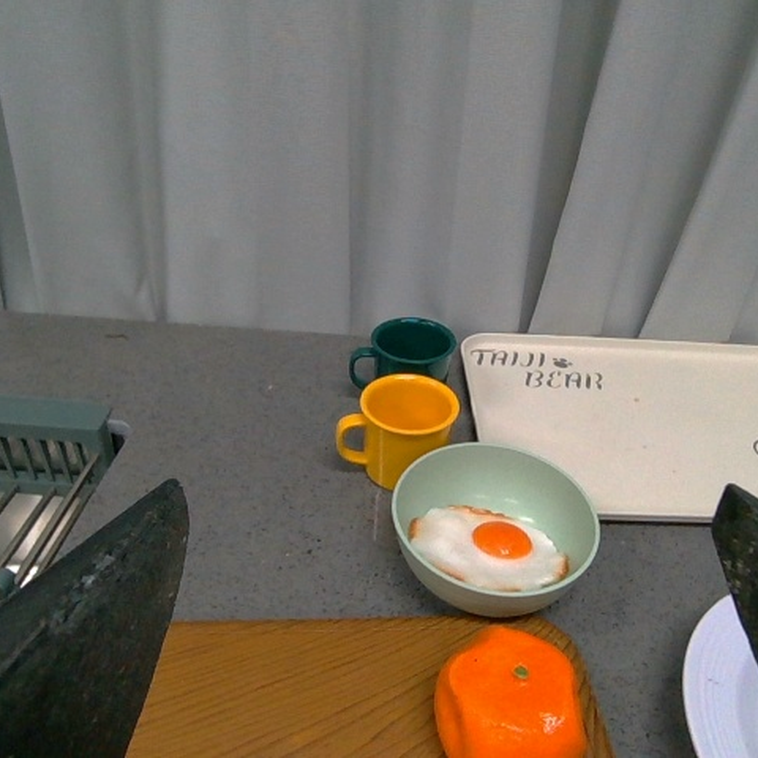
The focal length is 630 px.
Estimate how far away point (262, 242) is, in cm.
64.3
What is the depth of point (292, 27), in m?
0.532
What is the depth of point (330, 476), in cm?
50.8
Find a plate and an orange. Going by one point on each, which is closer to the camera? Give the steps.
Plate: pixel (733, 719), depth ≈ 32.8 cm
Orange: pixel (506, 690), depth ≈ 29.3 cm
Depths: 29.3 < 32.8
Closer to the camera: orange
